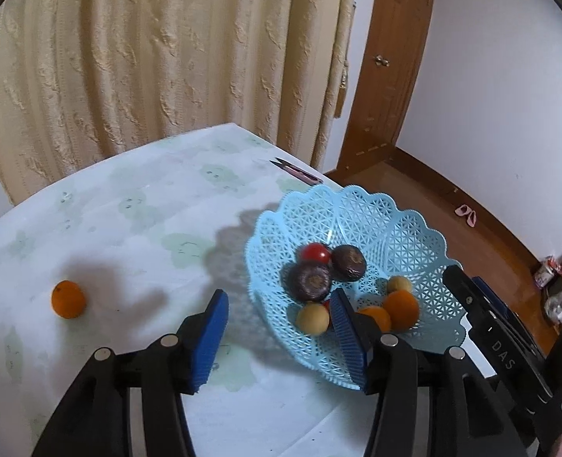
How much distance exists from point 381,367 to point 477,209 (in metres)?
2.469

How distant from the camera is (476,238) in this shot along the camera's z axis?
1.592m

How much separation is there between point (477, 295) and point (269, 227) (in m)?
0.182

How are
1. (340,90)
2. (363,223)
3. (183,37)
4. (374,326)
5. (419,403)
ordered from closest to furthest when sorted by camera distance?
(374,326), (419,403), (363,223), (183,37), (340,90)

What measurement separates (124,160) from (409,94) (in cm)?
228.4

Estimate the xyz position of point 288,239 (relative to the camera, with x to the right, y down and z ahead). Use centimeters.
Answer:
(0.7, 1.1, 23.7)

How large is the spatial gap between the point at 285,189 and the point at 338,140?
1214 millimetres

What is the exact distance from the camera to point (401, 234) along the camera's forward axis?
0.830ft

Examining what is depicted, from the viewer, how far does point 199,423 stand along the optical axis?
4.99 inches

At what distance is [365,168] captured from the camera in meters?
1.964

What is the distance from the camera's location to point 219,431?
125mm

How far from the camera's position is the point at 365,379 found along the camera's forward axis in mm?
64

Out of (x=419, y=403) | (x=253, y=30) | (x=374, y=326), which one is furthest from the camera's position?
(x=253, y=30)

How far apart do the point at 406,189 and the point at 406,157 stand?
45.1cm

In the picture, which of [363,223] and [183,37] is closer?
[363,223]

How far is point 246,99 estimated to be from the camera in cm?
69.0

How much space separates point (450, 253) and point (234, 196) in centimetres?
171.3

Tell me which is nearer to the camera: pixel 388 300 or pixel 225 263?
pixel 388 300

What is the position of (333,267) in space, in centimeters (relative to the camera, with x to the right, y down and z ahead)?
(5.1, 3.8, 22.4)

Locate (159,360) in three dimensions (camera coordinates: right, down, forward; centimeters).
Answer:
(-3.9, 4.2, 6.1)

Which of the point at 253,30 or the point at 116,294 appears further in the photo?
the point at 253,30

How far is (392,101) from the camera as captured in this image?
5.183 ft

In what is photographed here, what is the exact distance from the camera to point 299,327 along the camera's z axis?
178 millimetres
